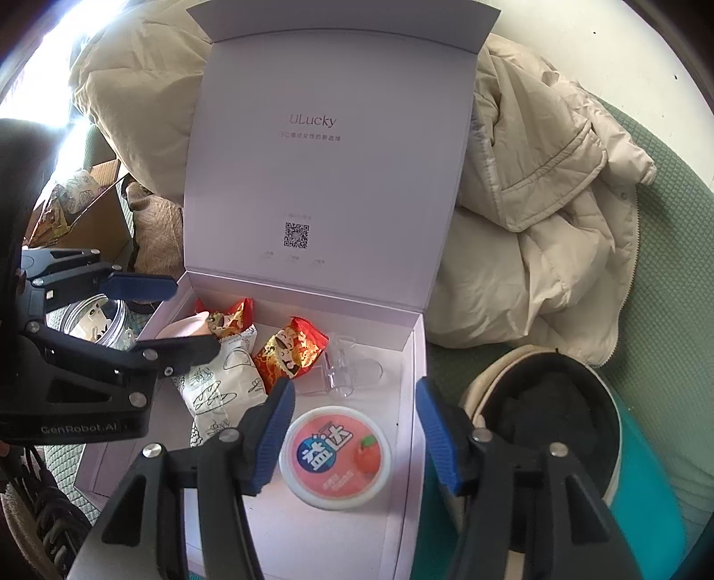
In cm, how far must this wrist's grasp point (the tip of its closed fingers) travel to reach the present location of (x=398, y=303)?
10.3

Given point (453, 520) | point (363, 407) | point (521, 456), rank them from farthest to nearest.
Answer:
point (363, 407) > point (453, 520) > point (521, 456)

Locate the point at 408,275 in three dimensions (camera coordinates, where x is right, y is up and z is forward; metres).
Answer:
(0.041, 0.023, 0.207)

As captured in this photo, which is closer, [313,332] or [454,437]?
[454,437]

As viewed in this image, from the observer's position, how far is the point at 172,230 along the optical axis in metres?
0.243

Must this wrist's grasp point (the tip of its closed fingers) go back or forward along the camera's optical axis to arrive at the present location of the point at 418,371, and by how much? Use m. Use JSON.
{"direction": "forward", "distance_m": 0.063}

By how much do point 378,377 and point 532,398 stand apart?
0.137 meters

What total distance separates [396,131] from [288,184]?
0.087 m

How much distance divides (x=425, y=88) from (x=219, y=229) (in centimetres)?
19.6

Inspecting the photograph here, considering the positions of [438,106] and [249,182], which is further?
[249,182]

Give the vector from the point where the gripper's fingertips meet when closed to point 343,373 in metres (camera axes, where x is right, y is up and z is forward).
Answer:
(-0.011, -0.021, 0.102)

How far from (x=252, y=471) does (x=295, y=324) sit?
7.03 inches

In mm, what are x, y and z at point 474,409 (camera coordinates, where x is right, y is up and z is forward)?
(89, -77, 181)

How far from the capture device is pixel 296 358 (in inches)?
8.46

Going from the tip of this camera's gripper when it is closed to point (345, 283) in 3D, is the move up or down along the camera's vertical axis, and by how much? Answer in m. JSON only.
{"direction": "up", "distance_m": 0.054}

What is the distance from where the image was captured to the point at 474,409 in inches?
7.12

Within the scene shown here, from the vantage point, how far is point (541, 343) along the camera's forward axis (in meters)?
0.237

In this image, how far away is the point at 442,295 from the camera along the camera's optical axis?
0.221 metres

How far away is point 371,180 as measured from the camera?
0.179m

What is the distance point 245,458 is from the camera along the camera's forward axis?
0.225 ft

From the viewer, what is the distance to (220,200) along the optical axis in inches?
7.60

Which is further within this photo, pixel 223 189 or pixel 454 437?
pixel 223 189

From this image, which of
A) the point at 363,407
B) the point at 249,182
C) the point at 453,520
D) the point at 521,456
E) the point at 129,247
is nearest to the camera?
the point at 521,456

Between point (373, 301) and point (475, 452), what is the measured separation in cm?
15.8

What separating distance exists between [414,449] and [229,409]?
120 millimetres

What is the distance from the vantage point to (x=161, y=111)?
5.65 inches

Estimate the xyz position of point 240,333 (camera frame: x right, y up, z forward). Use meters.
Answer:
(-0.097, -0.024, 0.219)
